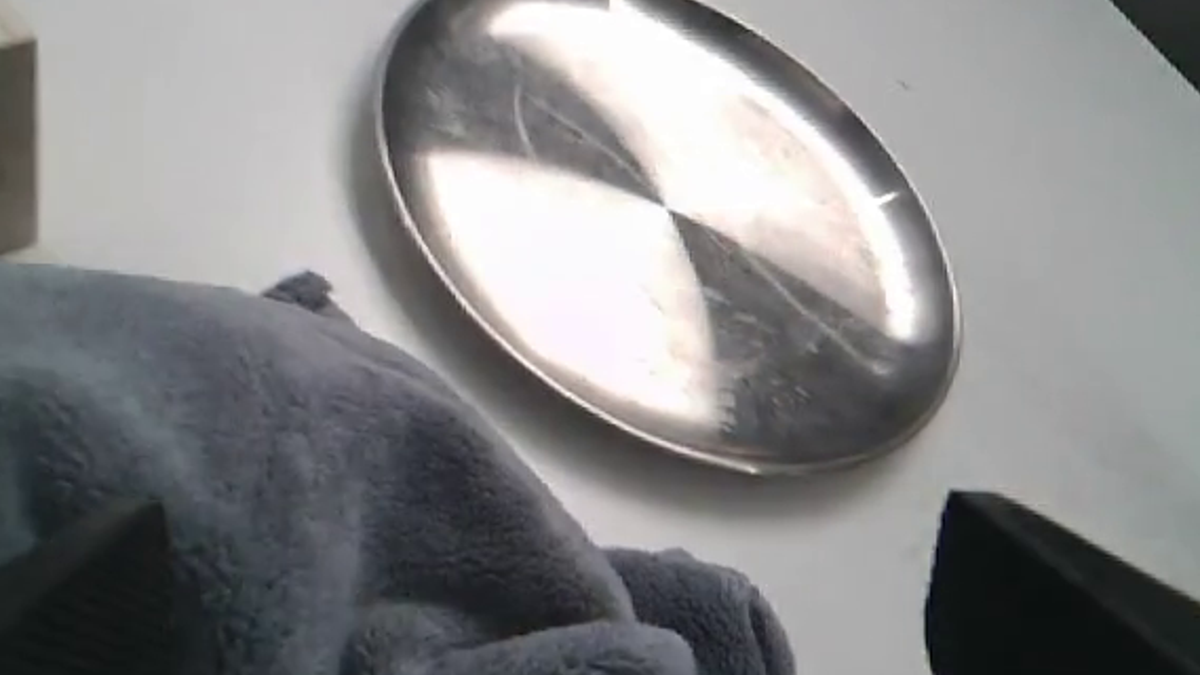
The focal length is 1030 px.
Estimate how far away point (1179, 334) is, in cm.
53.9
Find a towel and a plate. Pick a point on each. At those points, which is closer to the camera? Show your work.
Towel: pixel (338, 593), depth ≈ 19.2 cm
Plate: pixel (663, 203), depth ≈ 43.9 cm
Comparison: 19.2 < 43.9
Closer to the camera: towel
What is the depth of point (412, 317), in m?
0.356
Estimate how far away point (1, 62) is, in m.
0.251
